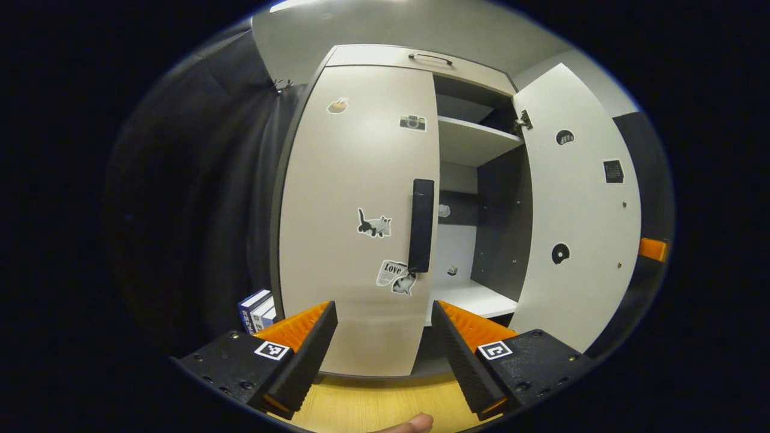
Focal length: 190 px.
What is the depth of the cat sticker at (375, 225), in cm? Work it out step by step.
Real size ≈ 4.7 cm
Endpoints: (359, 220), (390, 230)
Size in the image = √((390 − 359)² + (230 − 220)²) = 33 px
Distance from the camera = focal length × real size / size in the image = 190 × 4.7 / 33 = 27.1 cm
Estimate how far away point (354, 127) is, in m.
0.27
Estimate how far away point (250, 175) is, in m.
0.64
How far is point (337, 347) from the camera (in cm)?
26.6
